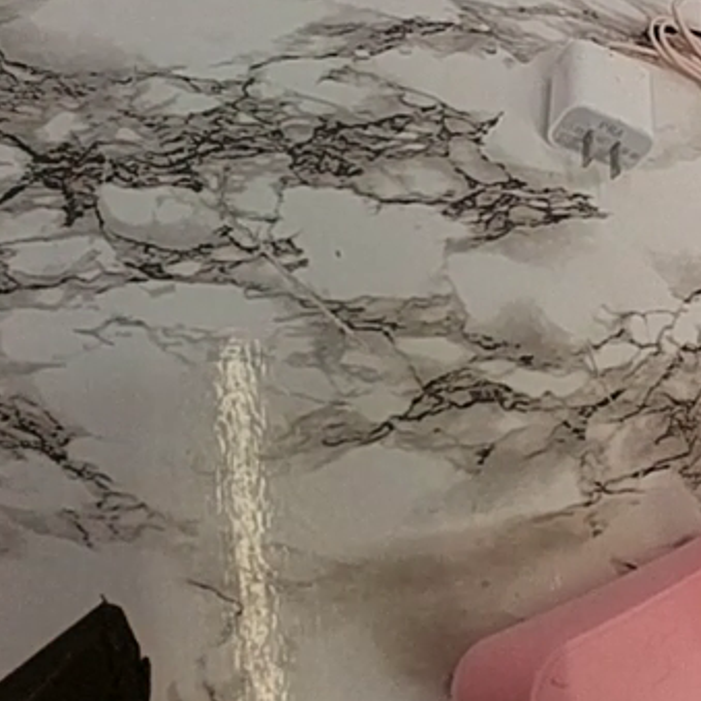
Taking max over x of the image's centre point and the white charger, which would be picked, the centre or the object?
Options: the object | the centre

the object

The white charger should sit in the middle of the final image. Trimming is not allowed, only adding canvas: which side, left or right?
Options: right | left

right

